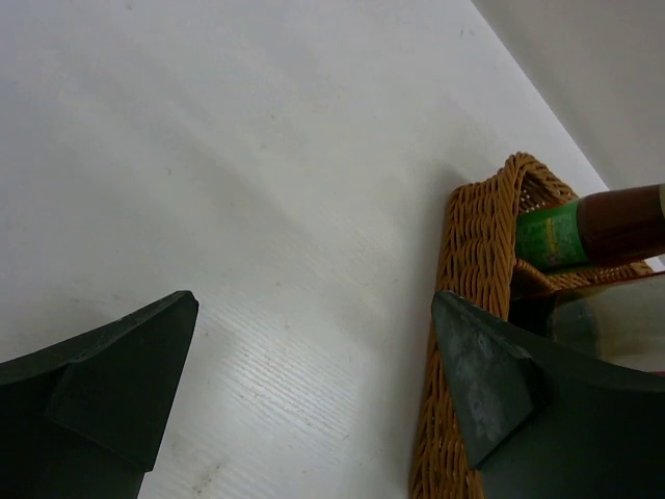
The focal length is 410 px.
Operator: Seen from the camera, which is farther off, the surface at column 183, row 434 or the point at column 551, row 234?
Robot: The point at column 551, row 234.
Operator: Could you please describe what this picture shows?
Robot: A gripper's two dark jaws are seen over a pale, mostly empty surface, with a woven basket holding bottle-like containers on the right.
Operator: Please estimate how far the surface at column 534, row 96 lies from the surface at column 126, row 139. Use millimeters.
Robot: Approximately 486 mm.
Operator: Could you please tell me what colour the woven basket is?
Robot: The woven basket is brown.
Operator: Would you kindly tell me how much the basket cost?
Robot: I'm afraid I can't tell the basket's price from this photo.
Operator: Please tell me the depth of the bare table at column 260, row 156 as seen from the camera. Use millimeters.
Robot: Approximately 252 mm.
